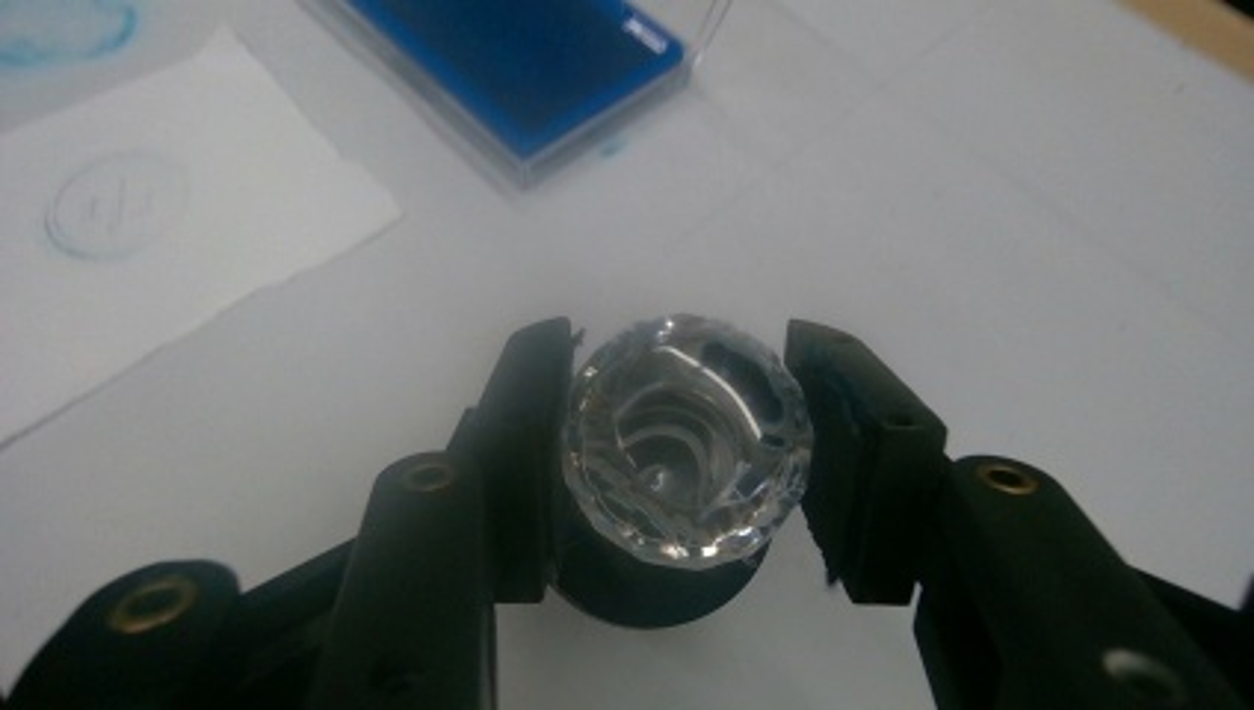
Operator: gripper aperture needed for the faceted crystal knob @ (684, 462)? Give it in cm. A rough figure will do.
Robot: 3 centimeters
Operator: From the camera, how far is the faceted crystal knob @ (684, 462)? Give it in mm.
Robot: 89 millimeters
